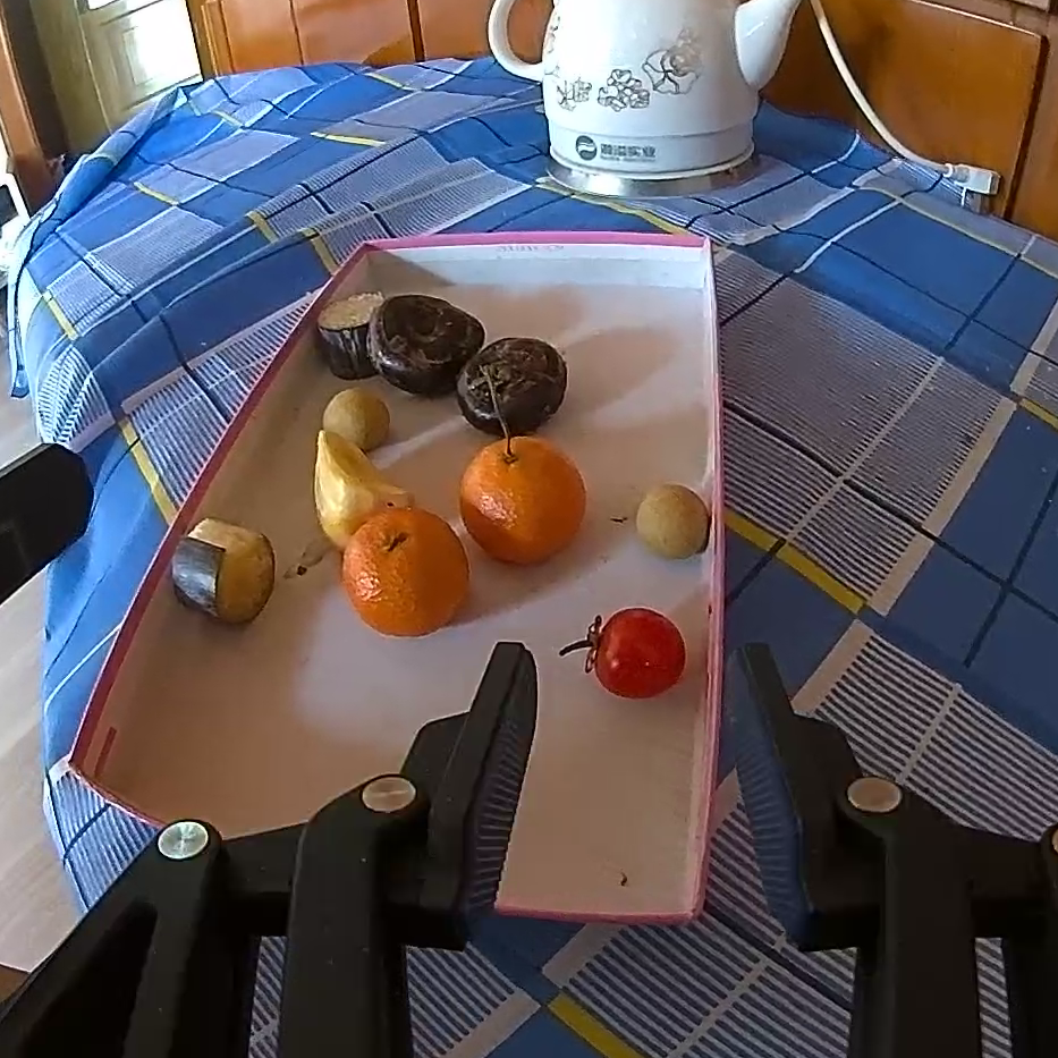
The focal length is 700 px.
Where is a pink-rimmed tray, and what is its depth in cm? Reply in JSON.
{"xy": [237, 730], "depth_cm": 18.8}
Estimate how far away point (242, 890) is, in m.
0.062
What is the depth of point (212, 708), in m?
0.192
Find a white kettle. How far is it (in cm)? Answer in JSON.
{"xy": [653, 69], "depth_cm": 37.6}
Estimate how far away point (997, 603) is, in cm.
22.6
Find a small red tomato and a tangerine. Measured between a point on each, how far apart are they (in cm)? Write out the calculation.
Small red tomato: pixel (634, 653), depth ≈ 18.8 cm
Tangerine: pixel (401, 561), depth ≈ 19.4 cm
Offset across the image ≈ 7.1 cm
Depth offset = 19.4 − 18.8 = 0.6 cm
Straight-line distance = √(offset across the image² + depth offset²) = √(7.1² + 0.6²) = 7.1 cm
